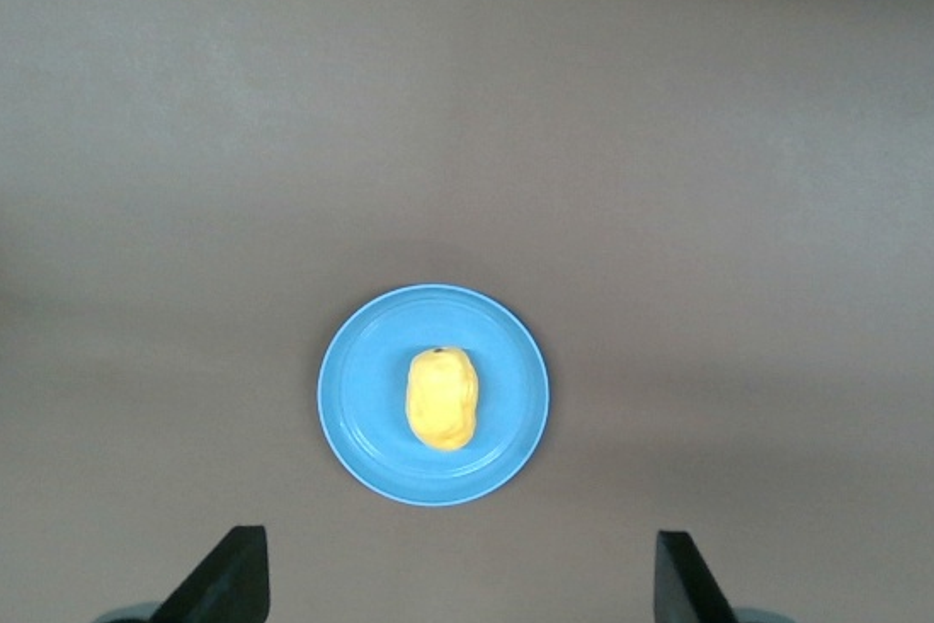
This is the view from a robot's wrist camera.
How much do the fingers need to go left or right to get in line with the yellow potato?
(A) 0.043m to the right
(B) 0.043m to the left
B
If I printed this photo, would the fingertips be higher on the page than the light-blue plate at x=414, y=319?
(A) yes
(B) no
B
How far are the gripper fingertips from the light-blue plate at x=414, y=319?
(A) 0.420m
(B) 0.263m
A
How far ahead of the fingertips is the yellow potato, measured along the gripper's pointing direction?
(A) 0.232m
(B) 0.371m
B
